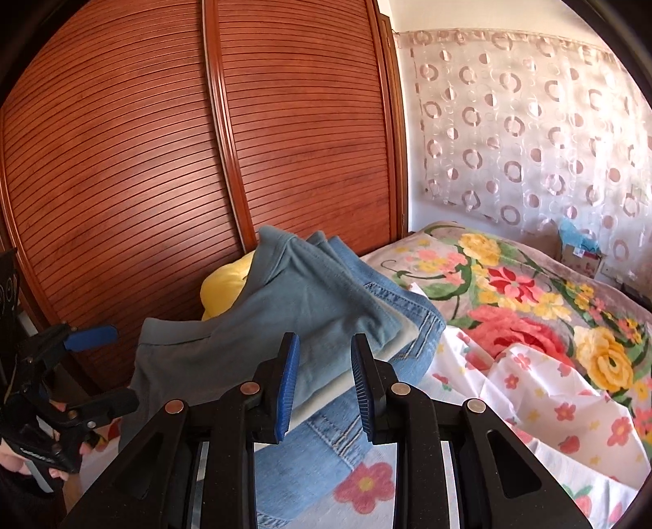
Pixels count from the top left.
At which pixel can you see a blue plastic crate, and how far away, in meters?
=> No blue plastic crate in this image
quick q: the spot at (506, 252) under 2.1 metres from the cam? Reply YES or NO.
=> YES
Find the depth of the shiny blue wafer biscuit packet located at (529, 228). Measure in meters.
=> Not in frame
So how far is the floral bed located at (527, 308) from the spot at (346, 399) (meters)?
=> 0.810 metres
